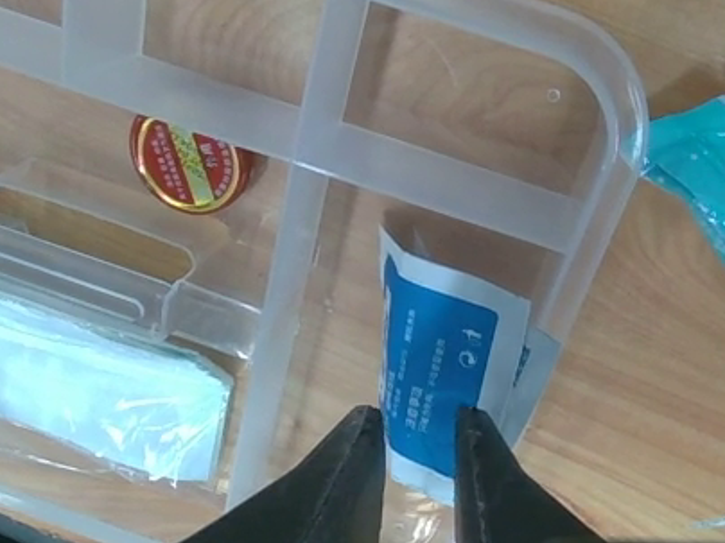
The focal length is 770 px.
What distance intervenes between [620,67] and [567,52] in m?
0.010

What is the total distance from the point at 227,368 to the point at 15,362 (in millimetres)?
54

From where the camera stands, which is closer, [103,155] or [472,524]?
[472,524]

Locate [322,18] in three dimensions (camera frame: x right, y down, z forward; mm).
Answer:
(-7, -49, 156)

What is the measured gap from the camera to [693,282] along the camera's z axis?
15.9cm

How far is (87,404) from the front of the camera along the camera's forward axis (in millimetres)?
203

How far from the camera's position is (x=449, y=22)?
0.149 m

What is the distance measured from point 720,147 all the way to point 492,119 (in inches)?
1.74

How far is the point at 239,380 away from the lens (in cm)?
20.0

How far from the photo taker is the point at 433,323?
0.154 metres

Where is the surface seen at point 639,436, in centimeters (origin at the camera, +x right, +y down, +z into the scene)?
(6.7, 4.0, 17.7)

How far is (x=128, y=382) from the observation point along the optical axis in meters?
0.196

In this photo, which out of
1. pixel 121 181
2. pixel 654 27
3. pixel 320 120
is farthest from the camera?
pixel 121 181

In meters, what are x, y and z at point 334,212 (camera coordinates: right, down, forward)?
(-0.006, -0.013, 0.172)

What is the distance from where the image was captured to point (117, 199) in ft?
0.608

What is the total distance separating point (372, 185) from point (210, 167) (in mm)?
36

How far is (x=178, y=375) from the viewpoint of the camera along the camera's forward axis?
191 mm

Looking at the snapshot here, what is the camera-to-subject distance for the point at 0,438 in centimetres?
21.5

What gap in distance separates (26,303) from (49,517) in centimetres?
6.6

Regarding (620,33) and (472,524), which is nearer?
(472,524)

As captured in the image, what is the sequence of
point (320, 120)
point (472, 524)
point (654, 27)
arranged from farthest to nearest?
point (320, 120) → point (654, 27) → point (472, 524)

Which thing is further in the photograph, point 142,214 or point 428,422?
point 142,214

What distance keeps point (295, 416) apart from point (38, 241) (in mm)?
73
